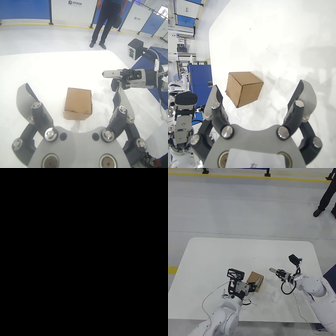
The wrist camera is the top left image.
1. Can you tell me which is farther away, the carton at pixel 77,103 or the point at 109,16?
the point at 109,16
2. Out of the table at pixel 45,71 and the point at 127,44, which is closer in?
the table at pixel 45,71
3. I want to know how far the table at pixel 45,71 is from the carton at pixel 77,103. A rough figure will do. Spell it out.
twenty-six centimetres
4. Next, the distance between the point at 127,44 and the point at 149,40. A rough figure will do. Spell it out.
two hundred five centimetres
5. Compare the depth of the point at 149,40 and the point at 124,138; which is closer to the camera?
the point at 124,138
